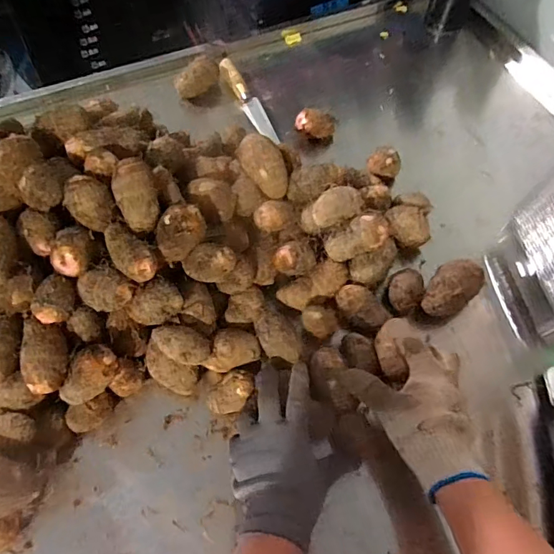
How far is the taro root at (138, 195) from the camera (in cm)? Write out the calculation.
Edge pixels: (126, 158), (147, 232)
Actual size ≈ 8.2 cm
Size in the image = √((147 − 126)² + (232 − 158)²) = 77 px
Focal length ≈ 450 px
Depth = focal length × actual size / size in the image = 450 × 8.2 / 77 = 47.9 cm
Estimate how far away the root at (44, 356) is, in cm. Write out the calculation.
Edge pixels: (49, 324), (39, 395)
Actual size ≈ 7.3 cm
Size in the image = √((49 − 39)² + (395 − 324)²) = 72 px
Depth = focal length × actual size / size in the image = 450 × 7.3 / 72 = 45.6 cm
